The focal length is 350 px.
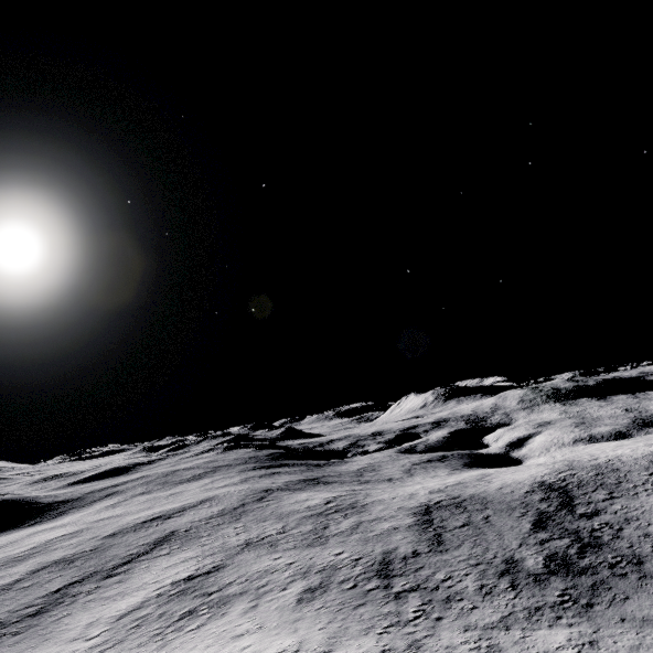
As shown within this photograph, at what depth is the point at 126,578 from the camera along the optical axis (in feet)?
153

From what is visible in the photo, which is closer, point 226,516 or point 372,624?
point 372,624

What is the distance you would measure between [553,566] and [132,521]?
78051 mm

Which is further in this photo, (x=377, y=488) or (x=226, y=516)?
(x=377, y=488)

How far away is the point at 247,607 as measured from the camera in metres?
32.3

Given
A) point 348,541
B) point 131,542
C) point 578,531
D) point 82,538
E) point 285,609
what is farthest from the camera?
point 82,538

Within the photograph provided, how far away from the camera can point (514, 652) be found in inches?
841

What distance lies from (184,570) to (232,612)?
17.2 meters

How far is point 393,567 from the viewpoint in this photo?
3536 centimetres

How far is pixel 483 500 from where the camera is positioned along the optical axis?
51.0 metres

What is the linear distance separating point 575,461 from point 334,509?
1796 inches

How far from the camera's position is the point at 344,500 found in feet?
209

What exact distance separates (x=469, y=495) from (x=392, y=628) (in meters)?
33.6

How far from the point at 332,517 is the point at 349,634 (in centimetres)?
2970

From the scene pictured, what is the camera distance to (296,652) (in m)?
23.5

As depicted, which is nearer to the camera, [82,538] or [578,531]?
[578,531]

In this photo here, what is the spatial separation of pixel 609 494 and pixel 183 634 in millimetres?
51515

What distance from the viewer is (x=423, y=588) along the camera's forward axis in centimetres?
3075

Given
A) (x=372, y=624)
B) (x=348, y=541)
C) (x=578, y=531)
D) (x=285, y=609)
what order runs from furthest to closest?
1. (x=348, y=541)
2. (x=578, y=531)
3. (x=285, y=609)
4. (x=372, y=624)

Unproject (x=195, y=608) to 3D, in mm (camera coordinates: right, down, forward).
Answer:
(-12754, 27858, 34492)

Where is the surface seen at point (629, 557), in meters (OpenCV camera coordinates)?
(27.05, 20.97, 31.57)

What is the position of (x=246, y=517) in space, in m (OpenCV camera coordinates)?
(-14.06, 34.30, 62.13)

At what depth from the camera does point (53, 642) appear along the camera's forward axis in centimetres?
3478
